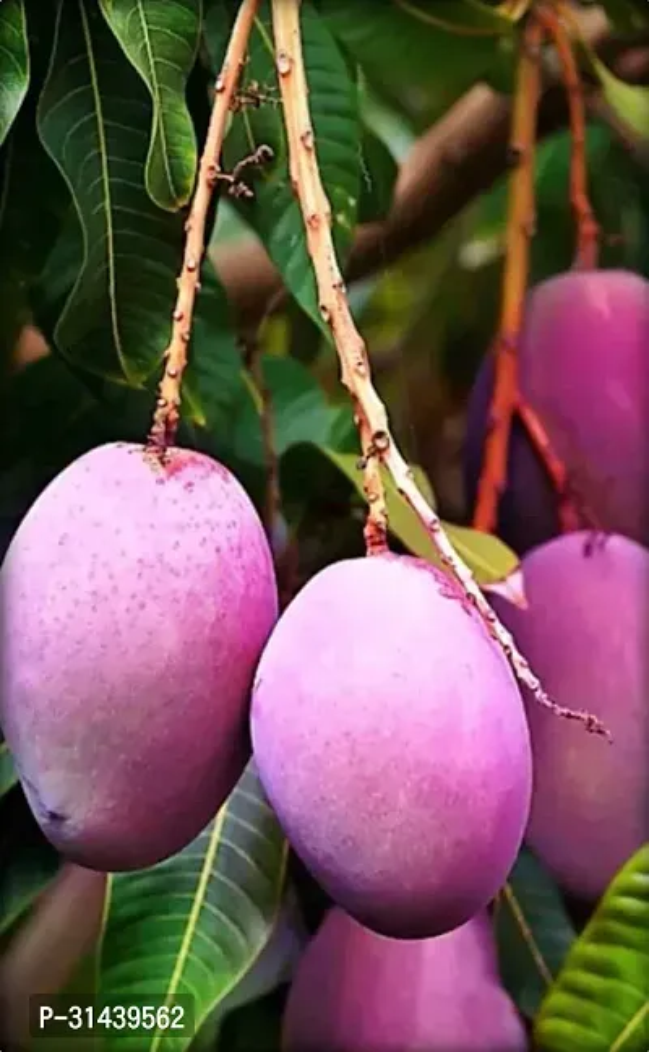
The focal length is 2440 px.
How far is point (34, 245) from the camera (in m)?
0.866
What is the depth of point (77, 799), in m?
0.677
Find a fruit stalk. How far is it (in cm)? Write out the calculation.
Location: (513, 276)
Edge pixels: (489, 530), (532, 13)
Size in pixels = √((532 − 489)² + (530 − 13)²) = 519 px
True size ≈ 20.2 cm
Distance = focal length × true size ÷ size in pixels = 2440 × 20.2 ÷ 519 = 95.0 cm
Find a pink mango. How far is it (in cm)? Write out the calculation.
Location: (395, 744)
Edge pixels: (352, 562), (434, 932)
Size in pixels = √((434 − 352)² + (932 − 562)²) = 379 px
True size ≈ 10.3 cm
Distance = focal length × true size ÷ size in pixels = 2440 × 10.3 ÷ 379 = 66.3 cm
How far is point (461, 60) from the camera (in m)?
0.987
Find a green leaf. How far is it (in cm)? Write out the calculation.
Location: (419, 538)
Edge pixels: (320, 450), (508, 575)
Size in pixels = √((508 − 320)² + (575 − 450)²) = 226 px
True size ≈ 7.4 cm
Distance = focal length × true size ÷ size in pixels = 2440 × 7.4 ÷ 226 = 79.9 cm
